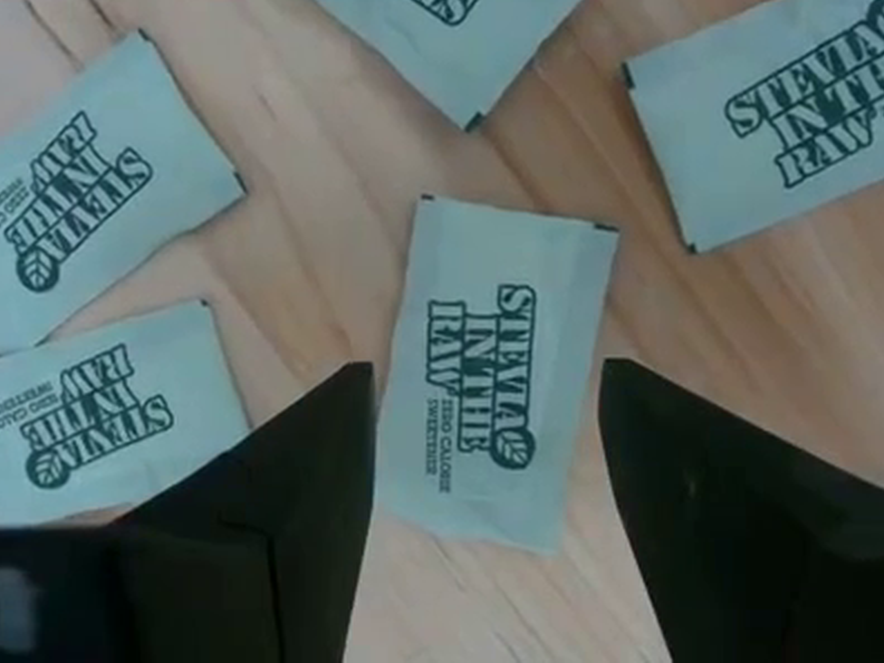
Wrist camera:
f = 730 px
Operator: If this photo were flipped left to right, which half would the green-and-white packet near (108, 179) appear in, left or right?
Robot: Right
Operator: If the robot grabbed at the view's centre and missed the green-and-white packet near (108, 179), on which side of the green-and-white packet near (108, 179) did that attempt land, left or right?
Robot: Right
